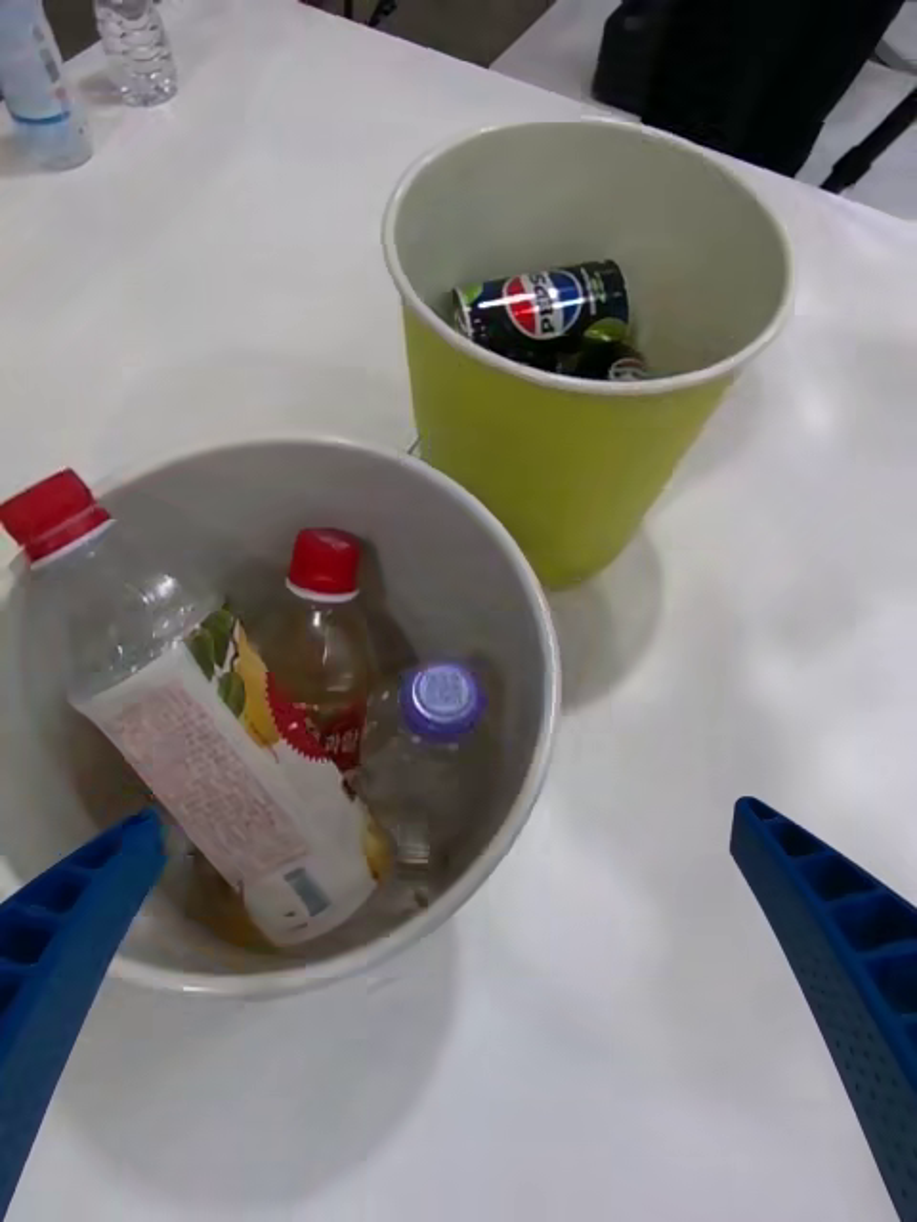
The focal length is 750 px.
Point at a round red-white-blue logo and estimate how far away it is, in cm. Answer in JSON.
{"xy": [543, 302], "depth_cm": 43.1}
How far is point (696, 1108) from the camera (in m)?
0.40
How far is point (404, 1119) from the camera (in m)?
0.39
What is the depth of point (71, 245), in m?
0.68
